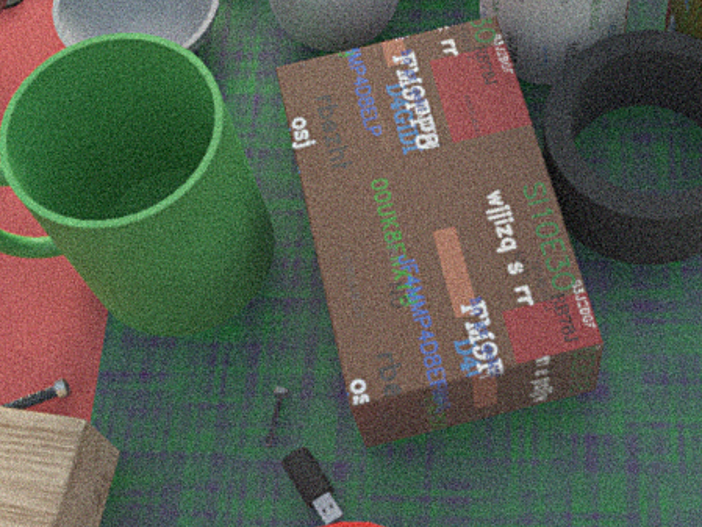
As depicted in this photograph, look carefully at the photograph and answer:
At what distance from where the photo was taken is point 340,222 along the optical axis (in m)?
0.525

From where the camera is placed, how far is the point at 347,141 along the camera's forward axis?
542mm

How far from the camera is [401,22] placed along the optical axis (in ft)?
2.086

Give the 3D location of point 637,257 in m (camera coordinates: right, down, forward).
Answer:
(0.132, -0.003, 0.556)

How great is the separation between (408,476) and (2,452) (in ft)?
0.556

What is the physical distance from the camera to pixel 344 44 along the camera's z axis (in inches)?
23.71

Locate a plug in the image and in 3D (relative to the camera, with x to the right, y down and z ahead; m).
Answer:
[311,483], at (-0.017, 0.094, 0.527)

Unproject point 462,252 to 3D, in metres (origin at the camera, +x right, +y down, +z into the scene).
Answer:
(0.047, -0.005, 0.512)

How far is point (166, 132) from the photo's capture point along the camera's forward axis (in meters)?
0.578

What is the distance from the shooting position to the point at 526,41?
1.890 feet

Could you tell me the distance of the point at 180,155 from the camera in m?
0.598

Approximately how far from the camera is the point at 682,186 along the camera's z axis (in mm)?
576

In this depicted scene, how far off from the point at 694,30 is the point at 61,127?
292mm
